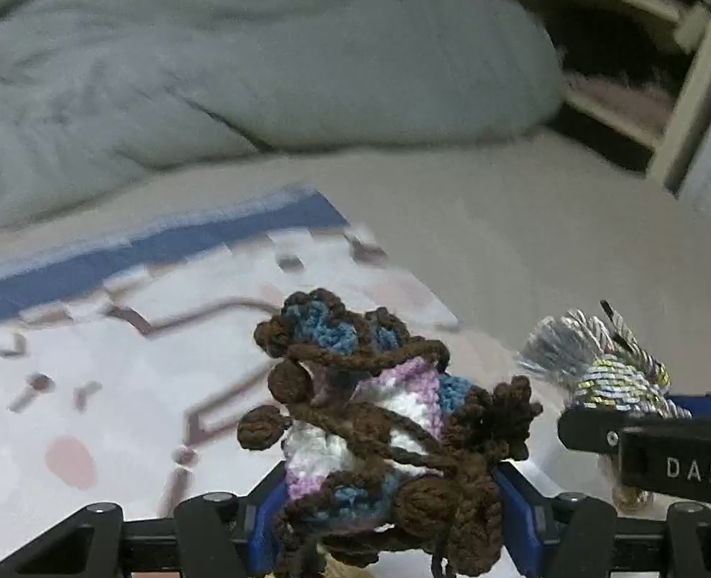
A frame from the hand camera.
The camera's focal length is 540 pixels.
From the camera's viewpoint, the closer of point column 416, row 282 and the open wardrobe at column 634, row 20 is point column 416, row 282.
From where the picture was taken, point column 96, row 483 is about 28.5cm away.
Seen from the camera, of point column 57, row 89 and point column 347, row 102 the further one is point column 347, row 102.
